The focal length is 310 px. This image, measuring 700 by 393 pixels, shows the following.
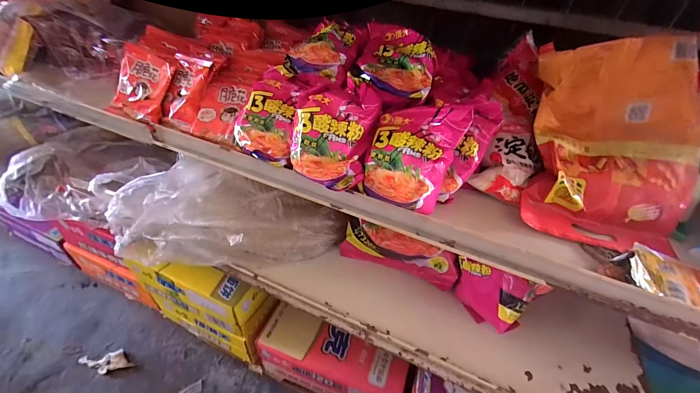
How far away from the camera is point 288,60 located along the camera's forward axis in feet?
1.550

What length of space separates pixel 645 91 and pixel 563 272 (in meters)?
0.266

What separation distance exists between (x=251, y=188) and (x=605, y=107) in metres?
0.562

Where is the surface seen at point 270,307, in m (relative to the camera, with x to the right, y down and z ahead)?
(-0.207, 0.290, 0.800)

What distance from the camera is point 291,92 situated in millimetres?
465

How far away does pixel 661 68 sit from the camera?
1.262 feet

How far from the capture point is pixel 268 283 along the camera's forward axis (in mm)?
545

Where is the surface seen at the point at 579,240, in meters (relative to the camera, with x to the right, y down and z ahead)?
(0.298, 0.057, 0.396)

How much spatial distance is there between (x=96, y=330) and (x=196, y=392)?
39.8 cm

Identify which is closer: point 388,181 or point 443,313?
point 388,181

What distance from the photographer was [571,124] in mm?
439

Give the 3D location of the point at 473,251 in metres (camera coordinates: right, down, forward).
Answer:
(0.161, 0.072, 0.398)

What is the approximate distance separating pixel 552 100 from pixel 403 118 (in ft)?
0.706

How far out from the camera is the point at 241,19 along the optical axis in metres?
0.653

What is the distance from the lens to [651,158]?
400mm

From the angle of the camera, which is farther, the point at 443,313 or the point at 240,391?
the point at 240,391

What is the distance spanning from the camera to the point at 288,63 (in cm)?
46.7

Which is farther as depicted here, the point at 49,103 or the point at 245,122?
the point at 49,103

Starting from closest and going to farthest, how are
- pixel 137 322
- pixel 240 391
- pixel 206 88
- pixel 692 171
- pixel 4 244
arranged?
pixel 692 171 → pixel 206 88 → pixel 240 391 → pixel 137 322 → pixel 4 244

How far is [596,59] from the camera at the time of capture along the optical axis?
39.8 cm

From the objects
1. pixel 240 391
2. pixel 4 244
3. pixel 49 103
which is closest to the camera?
pixel 49 103

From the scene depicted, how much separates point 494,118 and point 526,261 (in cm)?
18.5

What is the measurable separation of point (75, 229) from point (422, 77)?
3.054 ft
